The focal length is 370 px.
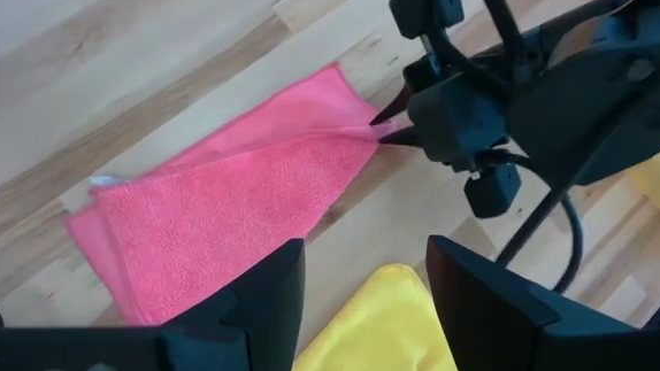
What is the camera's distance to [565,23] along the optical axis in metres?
0.221

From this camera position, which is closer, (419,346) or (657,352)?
(657,352)

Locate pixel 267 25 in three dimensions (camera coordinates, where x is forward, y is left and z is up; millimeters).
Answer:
(378, 64, 162)

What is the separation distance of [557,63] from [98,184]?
0.357 meters

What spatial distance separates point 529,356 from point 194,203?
0.317m

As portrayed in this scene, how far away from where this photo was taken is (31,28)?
33.7 centimetres

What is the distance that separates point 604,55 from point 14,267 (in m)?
0.433

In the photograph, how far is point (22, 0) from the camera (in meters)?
0.338

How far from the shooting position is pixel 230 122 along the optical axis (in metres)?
0.360

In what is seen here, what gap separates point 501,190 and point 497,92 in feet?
0.273

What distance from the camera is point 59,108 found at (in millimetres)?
334

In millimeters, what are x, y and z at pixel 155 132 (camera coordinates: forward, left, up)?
(347, 163, 49)

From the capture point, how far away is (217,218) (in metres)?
0.336

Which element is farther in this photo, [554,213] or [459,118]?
[554,213]

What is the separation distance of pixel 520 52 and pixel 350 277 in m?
0.241

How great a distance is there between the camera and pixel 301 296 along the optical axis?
0.096 m

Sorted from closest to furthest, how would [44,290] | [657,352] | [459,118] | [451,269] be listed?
[657,352] → [451,269] → [459,118] → [44,290]

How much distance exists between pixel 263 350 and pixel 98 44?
15.12 inches

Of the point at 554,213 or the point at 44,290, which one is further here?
the point at 554,213

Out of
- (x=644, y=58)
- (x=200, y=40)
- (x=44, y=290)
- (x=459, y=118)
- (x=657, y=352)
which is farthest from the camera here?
(x=200, y=40)

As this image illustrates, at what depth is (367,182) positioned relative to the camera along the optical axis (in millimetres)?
379

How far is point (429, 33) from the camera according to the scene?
26.3 cm

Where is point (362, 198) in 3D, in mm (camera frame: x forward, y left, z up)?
(376, -33, -13)
